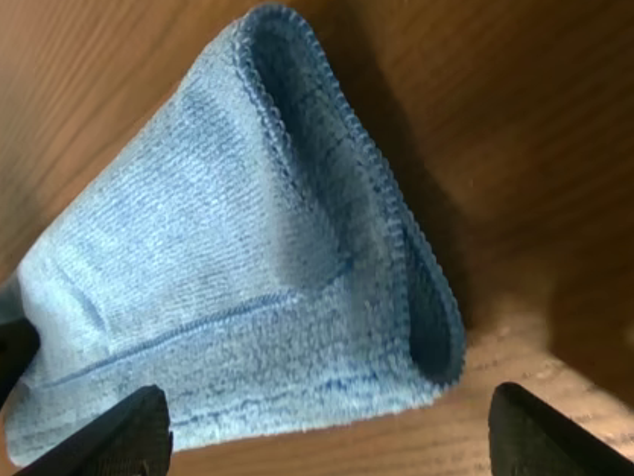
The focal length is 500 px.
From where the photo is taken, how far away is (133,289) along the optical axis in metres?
0.192

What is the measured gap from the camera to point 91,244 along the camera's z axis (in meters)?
0.198

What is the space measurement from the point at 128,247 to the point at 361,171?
10.7cm

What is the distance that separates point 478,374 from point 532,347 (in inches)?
0.61

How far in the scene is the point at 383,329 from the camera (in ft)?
0.364

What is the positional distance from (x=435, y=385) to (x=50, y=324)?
214 mm

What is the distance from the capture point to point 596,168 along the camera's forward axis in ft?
0.319

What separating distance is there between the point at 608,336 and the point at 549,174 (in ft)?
0.116

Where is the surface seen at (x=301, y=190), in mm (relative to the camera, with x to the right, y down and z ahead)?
(-4, -12, 122)

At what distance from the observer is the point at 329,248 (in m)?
0.124

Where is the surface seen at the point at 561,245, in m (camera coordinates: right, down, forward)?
(0.052, 0.002, 0.103)

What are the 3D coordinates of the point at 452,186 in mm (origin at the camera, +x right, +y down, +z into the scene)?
(32, -12, 118)

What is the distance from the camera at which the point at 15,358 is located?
261 mm

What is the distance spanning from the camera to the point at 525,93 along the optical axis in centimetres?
10.5

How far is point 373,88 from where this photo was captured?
0.425 feet

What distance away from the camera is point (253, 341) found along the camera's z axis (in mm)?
149

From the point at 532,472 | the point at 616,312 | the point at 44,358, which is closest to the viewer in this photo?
the point at 532,472

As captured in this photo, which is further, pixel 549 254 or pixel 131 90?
pixel 131 90

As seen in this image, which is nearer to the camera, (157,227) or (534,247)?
(534,247)

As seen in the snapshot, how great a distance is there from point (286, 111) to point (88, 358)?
0.543 feet

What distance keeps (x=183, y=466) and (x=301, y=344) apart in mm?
115

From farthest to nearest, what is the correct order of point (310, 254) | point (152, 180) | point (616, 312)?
point (152, 180) > point (310, 254) > point (616, 312)

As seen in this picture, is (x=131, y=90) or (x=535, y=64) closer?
(x=535, y=64)
